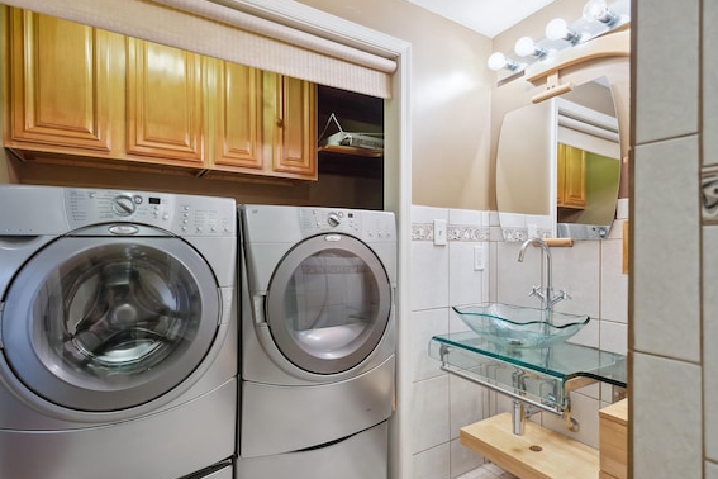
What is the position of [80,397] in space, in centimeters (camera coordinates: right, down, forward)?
(-77, 44, 98)

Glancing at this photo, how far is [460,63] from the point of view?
1868 mm

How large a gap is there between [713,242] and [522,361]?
101 cm

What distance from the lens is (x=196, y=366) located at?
3.80 feet

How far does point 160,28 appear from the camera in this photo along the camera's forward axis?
1.16 meters

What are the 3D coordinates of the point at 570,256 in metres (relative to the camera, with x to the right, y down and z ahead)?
(0.95, 0.08, 1.65)

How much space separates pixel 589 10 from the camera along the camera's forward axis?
144 centimetres

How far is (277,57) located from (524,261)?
57.2 inches

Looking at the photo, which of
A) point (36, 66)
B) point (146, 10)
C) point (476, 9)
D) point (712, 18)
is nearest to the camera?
point (712, 18)

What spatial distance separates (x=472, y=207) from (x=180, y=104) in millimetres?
1504

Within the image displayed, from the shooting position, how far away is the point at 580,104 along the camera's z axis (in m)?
1.63

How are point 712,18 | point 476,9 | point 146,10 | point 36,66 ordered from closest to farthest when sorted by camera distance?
1. point 712,18
2. point 146,10
3. point 36,66
4. point 476,9

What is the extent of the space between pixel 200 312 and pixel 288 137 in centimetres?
106

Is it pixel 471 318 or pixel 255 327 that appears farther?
pixel 471 318

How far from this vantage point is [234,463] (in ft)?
4.17

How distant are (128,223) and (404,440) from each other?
1.43 metres

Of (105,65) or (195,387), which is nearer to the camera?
(195,387)

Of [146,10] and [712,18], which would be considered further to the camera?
[146,10]

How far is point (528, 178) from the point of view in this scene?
1.81 meters

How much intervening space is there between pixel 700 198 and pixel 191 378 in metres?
1.27

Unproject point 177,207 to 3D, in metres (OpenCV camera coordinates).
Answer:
(-0.58, -0.10, 1.14)

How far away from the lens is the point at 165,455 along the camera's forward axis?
1.11 meters

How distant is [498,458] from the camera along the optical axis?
150 centimetres
